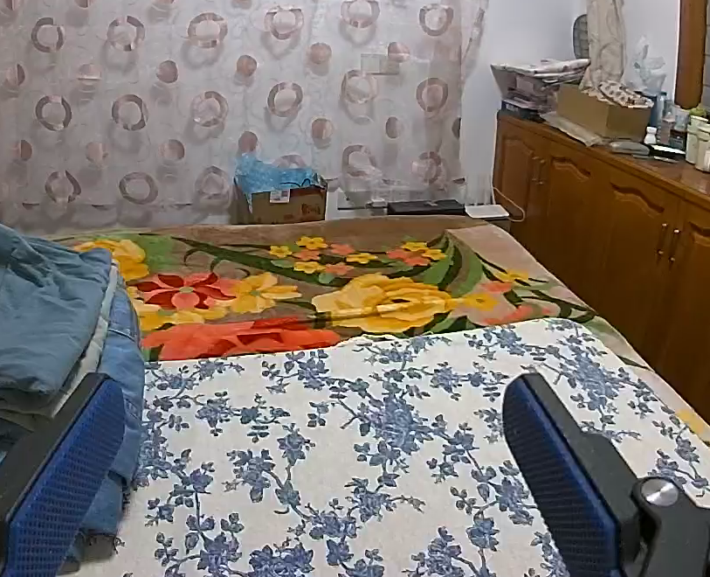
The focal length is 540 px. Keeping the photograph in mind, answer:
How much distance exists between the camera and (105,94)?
5.951ft

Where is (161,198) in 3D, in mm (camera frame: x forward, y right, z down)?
(2036, -762, -352)

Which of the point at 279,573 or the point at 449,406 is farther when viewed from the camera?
the point at 449,406

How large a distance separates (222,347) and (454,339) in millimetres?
536

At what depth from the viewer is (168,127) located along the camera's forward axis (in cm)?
193.0

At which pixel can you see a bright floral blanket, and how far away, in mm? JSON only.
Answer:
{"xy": [327, 293], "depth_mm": 1223}

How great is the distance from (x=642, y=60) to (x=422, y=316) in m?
1.518

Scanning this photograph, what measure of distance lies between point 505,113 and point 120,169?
1.612 m

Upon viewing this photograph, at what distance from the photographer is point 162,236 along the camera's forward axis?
1.405 meters

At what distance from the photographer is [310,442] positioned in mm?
436

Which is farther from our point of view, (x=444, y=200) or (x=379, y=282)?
(x=444, y=200)

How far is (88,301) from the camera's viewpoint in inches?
15.06

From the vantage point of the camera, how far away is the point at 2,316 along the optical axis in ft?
1.170

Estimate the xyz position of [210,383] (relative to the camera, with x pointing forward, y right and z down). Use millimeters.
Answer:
(495, -135, 91)

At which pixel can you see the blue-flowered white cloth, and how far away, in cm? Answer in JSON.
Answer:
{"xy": [353, 529], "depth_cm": 35.8}

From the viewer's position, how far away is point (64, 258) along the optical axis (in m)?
0.431

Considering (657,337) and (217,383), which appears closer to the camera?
(217,383)

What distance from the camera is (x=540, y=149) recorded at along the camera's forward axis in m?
2.000

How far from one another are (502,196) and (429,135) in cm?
43.1
